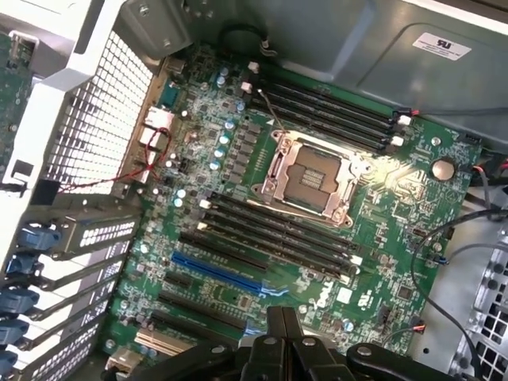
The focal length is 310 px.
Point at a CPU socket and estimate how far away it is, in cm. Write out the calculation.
Location: (311, 177)
Endpoints: (271, 165), (352, 192)
Apparent size = sqrt((352 - 271)^2 + (192 - 165)^2) = 85 px
Actual size ≈ 8.1 cm
Depth = focal length * actual size / apparent size = 310 * 8.1 / 85 = 29.5 cm
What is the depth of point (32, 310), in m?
0.196
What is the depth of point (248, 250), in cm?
30.1
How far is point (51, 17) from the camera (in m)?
0.333
